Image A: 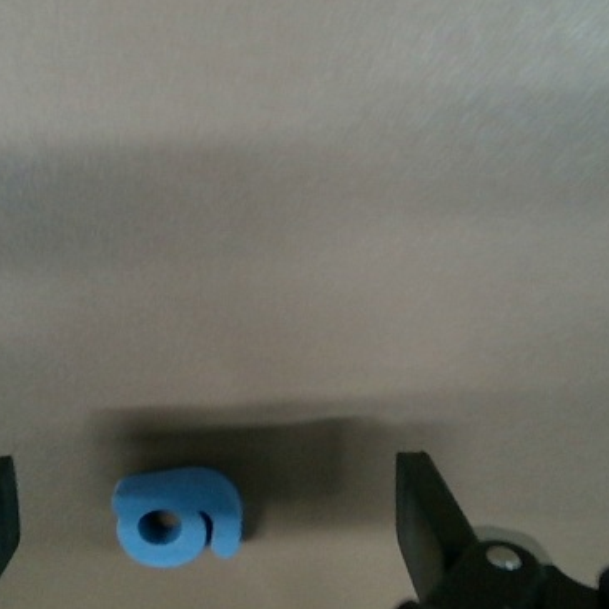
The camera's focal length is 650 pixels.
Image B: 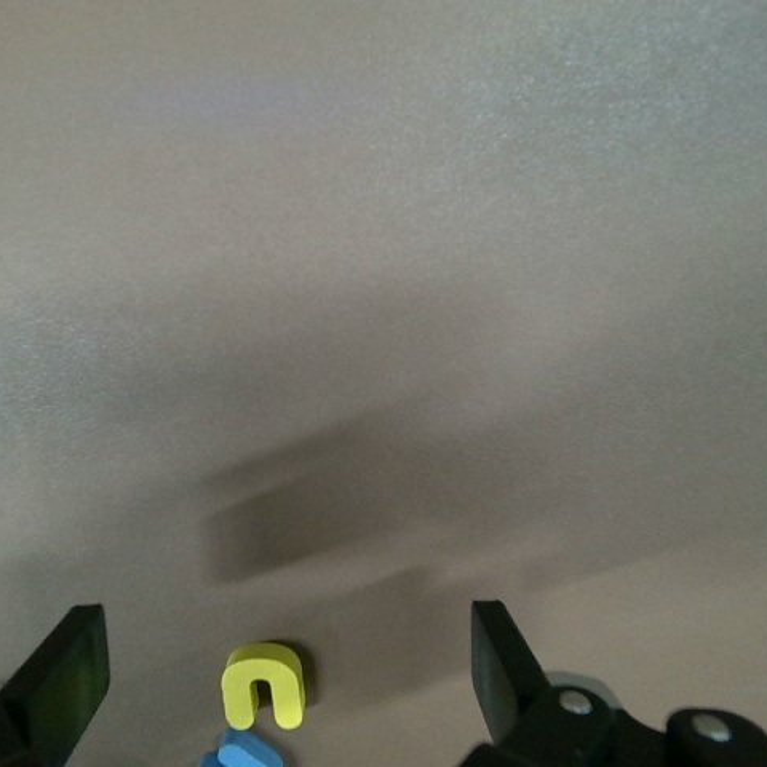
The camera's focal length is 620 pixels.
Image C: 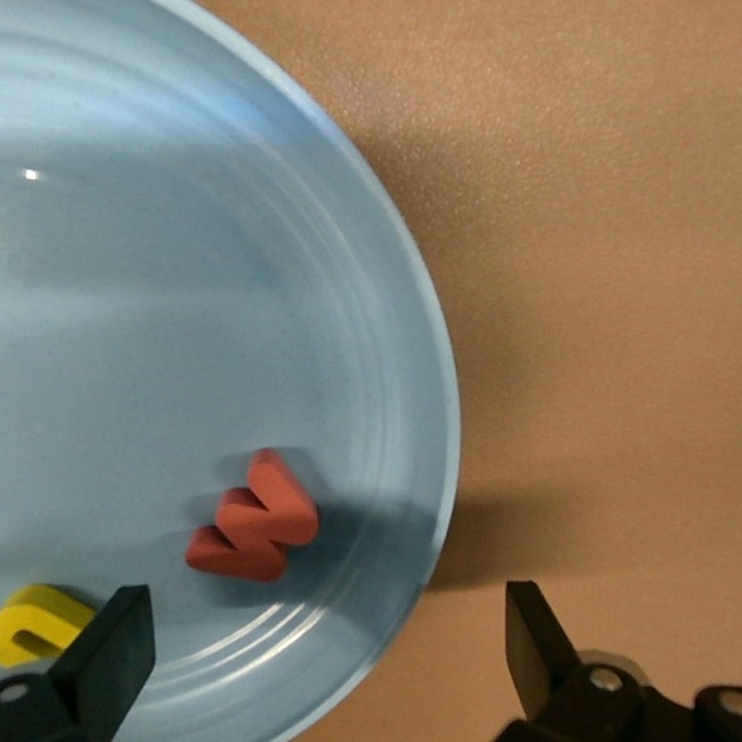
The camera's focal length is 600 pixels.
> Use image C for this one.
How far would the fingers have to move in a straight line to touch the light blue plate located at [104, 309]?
94 millimetres
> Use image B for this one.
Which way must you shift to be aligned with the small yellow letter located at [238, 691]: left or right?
left
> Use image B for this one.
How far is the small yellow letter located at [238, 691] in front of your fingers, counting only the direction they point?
13 millimetres
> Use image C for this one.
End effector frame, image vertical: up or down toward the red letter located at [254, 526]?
up
